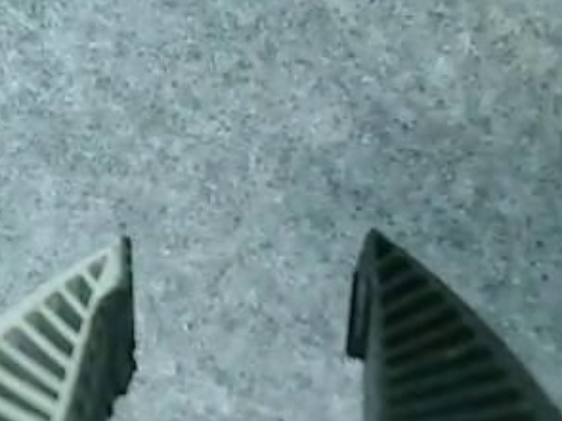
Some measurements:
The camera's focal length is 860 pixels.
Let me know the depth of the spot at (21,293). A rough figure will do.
I'd estimate 8 inches.
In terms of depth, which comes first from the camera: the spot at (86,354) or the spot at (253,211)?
The spot at (86,354).
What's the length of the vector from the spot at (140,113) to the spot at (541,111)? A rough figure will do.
Close to 4 inches.
